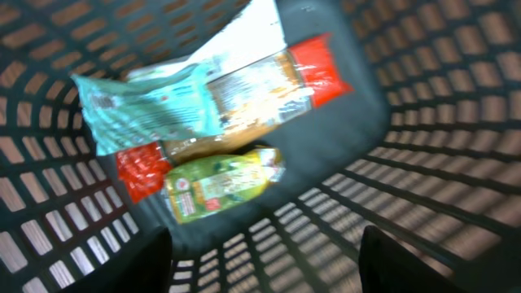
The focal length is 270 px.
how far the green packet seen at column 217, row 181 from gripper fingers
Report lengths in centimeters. 20.4
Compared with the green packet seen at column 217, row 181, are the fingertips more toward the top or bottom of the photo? bottom
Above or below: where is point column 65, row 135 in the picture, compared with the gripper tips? above
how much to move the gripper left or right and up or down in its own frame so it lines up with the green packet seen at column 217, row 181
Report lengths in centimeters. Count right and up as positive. (-4.8, -9.1)
